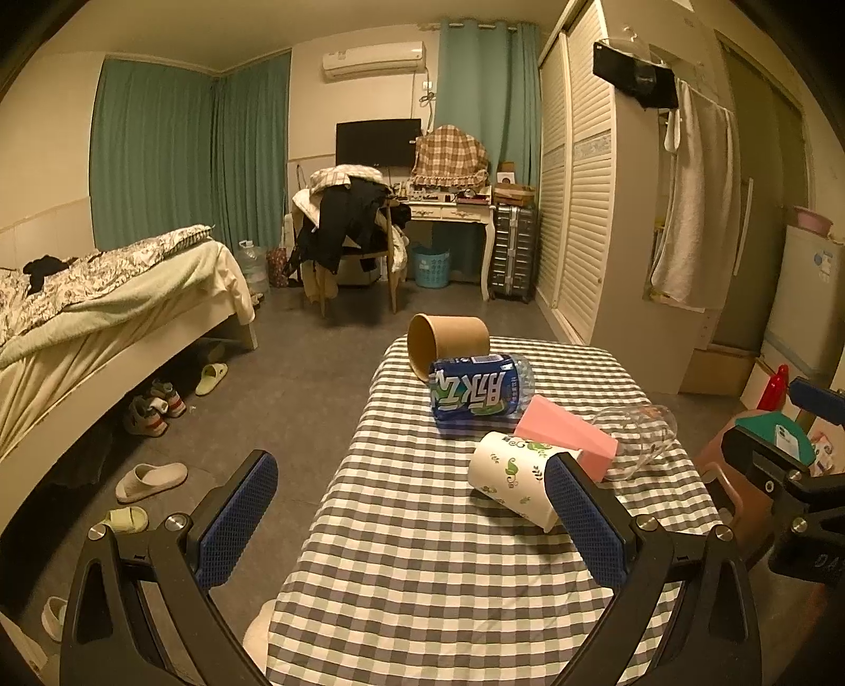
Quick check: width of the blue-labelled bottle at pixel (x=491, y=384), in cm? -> 6.3 centimeters
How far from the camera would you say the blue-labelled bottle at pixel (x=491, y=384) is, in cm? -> 32.8 centimeters
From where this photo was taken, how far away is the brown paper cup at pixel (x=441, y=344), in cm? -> 39.1 centimeters
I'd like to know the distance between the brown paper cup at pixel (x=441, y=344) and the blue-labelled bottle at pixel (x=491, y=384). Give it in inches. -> 3.5 inches
